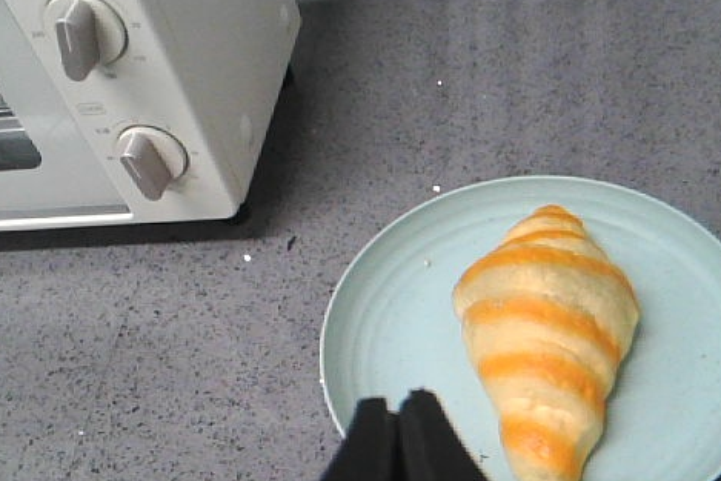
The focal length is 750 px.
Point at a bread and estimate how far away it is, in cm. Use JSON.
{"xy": [544, 308], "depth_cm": 32.3}
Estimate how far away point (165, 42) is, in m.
0.35
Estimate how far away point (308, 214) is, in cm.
45.9
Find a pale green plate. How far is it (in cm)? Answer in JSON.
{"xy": [692, 392], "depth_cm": 33.2}
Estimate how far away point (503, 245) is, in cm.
36.0
